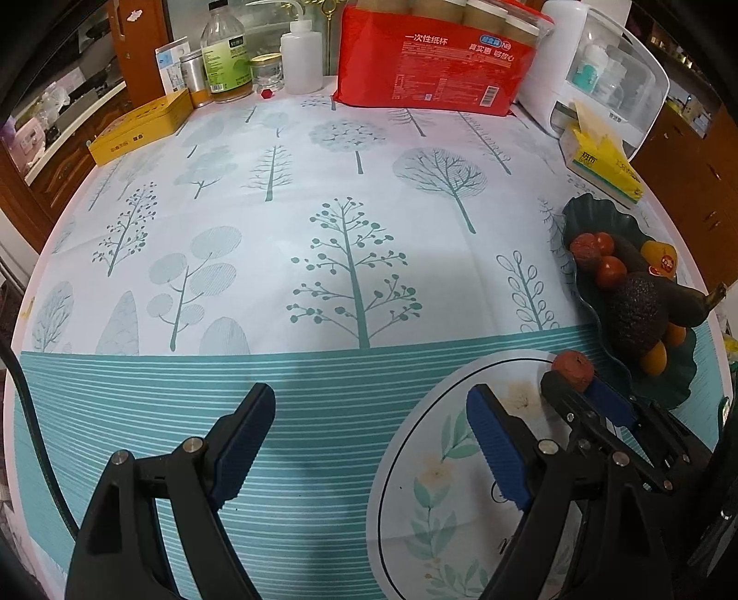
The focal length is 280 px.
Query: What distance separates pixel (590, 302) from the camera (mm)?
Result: 165 mm or so.
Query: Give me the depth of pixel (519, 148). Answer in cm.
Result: The depth is 29.0 cm.
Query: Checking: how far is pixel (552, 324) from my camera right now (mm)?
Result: Approximately 176 mm.
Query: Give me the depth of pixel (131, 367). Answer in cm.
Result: Looks like 14.3 cm.
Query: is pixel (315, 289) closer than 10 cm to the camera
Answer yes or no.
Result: No
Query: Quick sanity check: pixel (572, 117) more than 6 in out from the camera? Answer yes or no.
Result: Yes
